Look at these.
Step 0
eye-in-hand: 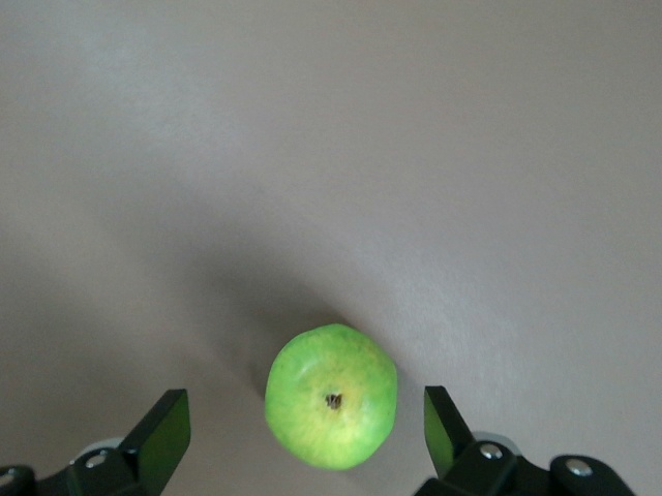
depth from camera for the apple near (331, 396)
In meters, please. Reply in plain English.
The distance between the lens and the apple near (331, 396) is 0.202m.
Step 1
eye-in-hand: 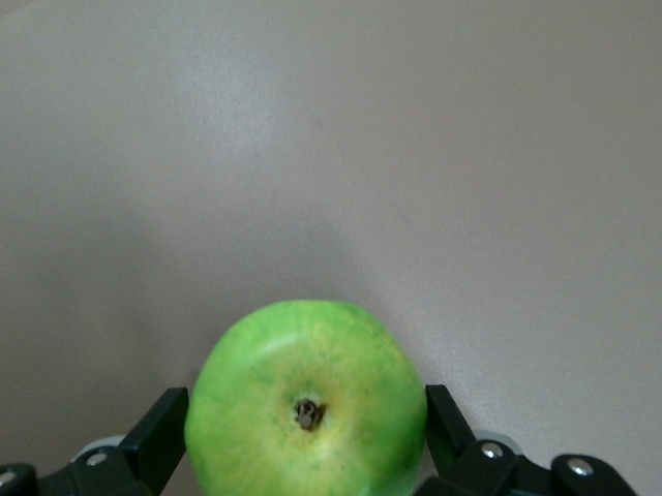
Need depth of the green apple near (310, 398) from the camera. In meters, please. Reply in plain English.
In this image, the depth of the green apple near (310, 398) is roughly 0.117m.
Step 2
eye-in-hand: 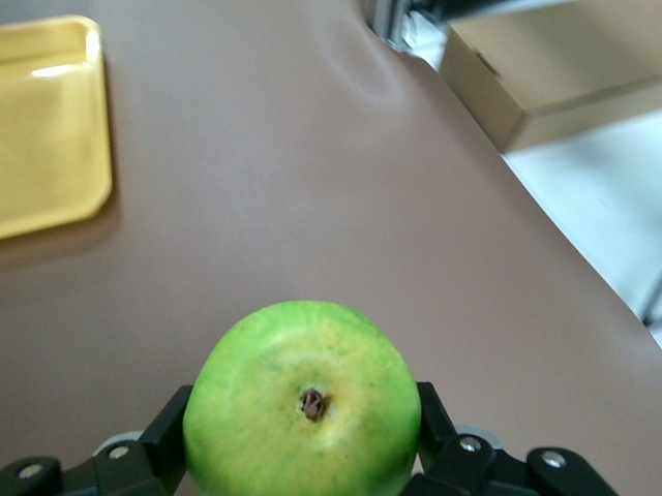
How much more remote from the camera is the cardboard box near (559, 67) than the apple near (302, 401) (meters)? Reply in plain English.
The depth of the cardboard box near (559, 67) exceeds that of the apple near (302, 401) by 0.327m.
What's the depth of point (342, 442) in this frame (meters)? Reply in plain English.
The camera sees point (342, 442) at a depth of 0.105m.
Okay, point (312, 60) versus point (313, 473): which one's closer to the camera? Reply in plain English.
Of point (312, 60) and point (313, 473), nearest the camera position is point (313, 473).
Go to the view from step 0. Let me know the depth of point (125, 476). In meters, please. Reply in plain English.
The distance between the lens and point (125, 476) is 0.096m.
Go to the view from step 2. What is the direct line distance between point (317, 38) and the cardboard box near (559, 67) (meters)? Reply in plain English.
Taking depth into account, point (317, 38) and the cardboard box near (559, 67) are 0.306m apart.
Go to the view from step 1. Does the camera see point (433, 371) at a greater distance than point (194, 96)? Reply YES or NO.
NO
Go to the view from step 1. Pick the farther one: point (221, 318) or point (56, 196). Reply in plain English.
Given point (221, 318) and point (56, 196), the farther one from the lens is point (56, 196).
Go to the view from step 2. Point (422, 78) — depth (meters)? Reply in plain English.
Relative to the camera, point (422, 78) sits at a depth of 0.509m.
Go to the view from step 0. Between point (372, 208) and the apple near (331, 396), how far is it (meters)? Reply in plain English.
Point (372, 208) lies at a distance from the apple near (331, 396) of about 0.134m.
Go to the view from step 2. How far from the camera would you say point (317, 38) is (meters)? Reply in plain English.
From where the picture was taken, point (317, 38) is about 0.547m away.
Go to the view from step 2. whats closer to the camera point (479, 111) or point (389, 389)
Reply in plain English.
Checking point (479, 111) against point (389, 389), the one with less depth is point (389, 389).
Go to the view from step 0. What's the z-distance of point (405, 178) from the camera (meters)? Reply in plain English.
The camera sees point (405, 178) at a depth of 0.282m.
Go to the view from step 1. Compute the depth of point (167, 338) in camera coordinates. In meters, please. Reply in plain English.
Point (167, 338) has a depth from the camera of 0.185m.
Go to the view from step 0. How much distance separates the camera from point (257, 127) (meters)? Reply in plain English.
The range from the camera to point (257, 127) is 0.296m.
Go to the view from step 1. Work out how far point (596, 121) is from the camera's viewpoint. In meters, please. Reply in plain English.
From where the picture was taken, point (596, 121) is about 0.202m away.
